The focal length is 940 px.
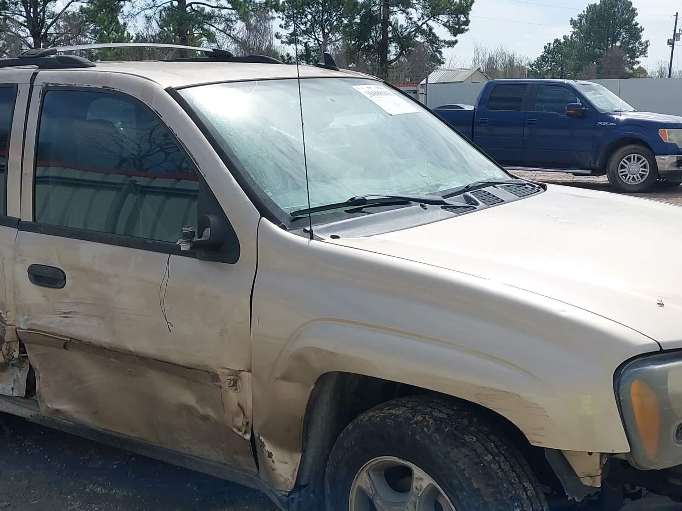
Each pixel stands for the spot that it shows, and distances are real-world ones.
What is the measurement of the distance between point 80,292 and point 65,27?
3926cm

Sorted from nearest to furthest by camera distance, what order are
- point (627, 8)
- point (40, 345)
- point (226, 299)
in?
point (226, 299) < point (40, 345) < point (627, 8)

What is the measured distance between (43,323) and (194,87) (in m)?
1.16

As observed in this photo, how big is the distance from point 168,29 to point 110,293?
3510 cm

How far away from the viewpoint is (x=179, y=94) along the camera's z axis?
12.0 feet

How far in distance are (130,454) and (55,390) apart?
3.15ft

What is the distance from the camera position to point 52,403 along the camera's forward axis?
402 cm

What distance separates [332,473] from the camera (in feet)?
10.4

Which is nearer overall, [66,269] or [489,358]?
[489,358]

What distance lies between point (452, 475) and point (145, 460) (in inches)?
93.4

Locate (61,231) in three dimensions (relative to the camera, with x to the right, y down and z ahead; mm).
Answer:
(-1138, -97, 3834)

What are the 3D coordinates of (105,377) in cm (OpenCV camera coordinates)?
(-95, 49, 375)

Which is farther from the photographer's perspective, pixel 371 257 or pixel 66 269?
pixel 66 269

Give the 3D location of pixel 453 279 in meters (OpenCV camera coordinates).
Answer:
(0.34, 0.07, 2.84)

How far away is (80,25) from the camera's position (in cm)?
3962

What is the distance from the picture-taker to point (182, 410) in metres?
3.52

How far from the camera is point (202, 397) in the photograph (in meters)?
3.43

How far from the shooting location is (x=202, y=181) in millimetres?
3408

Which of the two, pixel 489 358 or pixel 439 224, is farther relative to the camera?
pixel 439 224

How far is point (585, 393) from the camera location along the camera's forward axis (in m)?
2.56

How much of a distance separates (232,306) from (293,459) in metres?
0.58

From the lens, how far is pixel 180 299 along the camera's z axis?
3403 mm

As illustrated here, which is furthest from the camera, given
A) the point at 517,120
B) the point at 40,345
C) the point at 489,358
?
the point at 517,120
